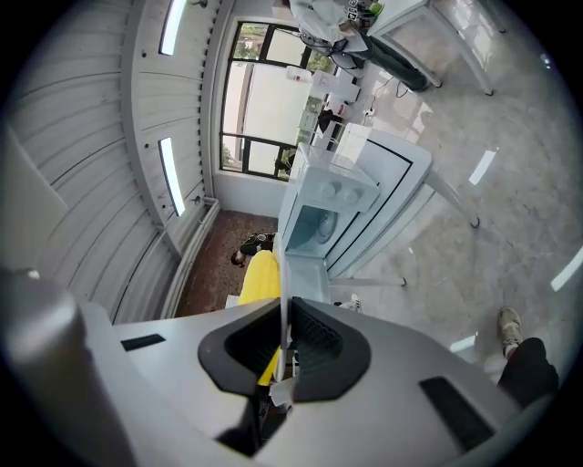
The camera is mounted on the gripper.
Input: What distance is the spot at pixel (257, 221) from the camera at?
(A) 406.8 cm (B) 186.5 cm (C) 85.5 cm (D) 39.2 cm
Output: (A) 406.8 cm
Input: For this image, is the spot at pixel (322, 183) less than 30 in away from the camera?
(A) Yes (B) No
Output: (A) Yes
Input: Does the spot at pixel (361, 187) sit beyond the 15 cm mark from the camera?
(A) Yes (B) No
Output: (A) Yes
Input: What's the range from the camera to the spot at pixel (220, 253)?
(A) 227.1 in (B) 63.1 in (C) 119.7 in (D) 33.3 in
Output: (C) 119.7 in
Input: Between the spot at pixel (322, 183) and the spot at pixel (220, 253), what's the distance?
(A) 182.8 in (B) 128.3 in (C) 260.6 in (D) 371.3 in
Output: (B) 128.3 in
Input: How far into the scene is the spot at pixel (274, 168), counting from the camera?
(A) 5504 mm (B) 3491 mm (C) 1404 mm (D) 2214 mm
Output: (B) 3491 mm
